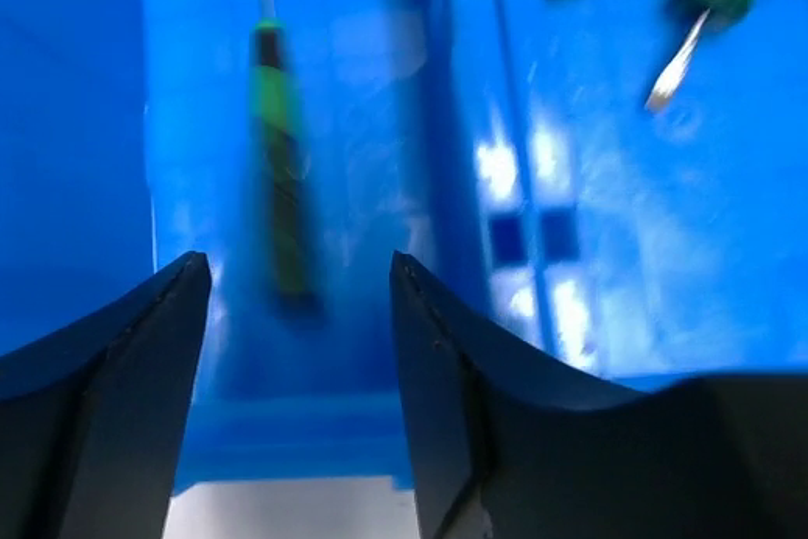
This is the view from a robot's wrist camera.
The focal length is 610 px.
After mirroring the image left-to-right, is the blue bin at (x=55, y=144) on the left or right side?
(a) right (b) left
a

If the blue bin at (x=55, y=144) were knocked straight sideways toward the closer of the photo's left and right edges, which edge would it head for, right or left?
(a) right (b) left
b

